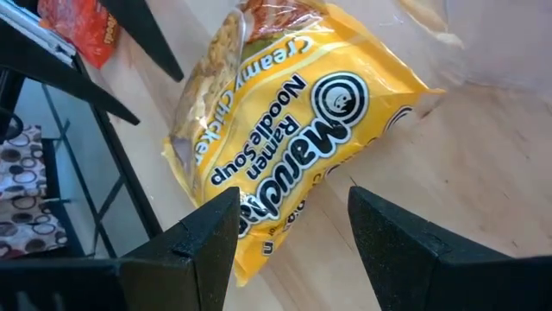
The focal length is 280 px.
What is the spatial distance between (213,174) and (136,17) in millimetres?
84

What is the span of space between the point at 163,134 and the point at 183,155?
77mm

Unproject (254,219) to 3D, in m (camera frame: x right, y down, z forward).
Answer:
(-0.009, 0.032, 0.136)

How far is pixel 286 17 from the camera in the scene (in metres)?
0.131

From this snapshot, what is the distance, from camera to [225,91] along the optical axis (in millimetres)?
146

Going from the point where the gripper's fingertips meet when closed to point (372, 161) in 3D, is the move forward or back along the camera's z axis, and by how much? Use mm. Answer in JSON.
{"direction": "forward", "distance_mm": 31}

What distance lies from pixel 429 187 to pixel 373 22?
3.36 inches

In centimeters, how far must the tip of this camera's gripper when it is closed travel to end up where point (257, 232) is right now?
4.0

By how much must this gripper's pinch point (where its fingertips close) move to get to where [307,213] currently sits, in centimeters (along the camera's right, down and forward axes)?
(0.9, 1.6, 5.1)

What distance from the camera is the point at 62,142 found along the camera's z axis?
231.0 centimetres

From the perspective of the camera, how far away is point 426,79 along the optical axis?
0.417 ft

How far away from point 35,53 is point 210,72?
0.076m

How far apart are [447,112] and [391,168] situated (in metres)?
0.034

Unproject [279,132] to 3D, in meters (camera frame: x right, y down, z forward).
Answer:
(0.003, -0.009, 0.127)

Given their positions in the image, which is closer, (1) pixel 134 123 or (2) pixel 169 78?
(1) pixel 134 123

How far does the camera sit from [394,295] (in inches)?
2.93

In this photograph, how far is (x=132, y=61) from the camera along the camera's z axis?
0.258 m

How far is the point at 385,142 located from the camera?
0.450 ft

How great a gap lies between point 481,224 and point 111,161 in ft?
1.010

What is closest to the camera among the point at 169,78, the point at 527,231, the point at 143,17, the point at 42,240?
the point at 527,231

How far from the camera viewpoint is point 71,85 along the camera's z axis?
123mm

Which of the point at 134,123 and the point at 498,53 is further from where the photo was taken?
the point at 134,123

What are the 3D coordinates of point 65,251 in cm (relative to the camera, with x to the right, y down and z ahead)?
(-145.2, 68.8, 193.1)

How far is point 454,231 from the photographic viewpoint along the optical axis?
0.397 ft

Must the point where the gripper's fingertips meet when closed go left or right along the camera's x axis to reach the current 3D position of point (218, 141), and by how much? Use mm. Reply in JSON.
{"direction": "left", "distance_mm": 39}

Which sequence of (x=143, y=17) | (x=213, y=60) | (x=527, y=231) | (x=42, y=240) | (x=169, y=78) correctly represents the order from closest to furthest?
(x=527, y=231)
(x=143, y=17)
(x=213, y=60)
(x=169, y=78)
(x=42, y=240)

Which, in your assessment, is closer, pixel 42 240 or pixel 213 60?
pixel 213 60
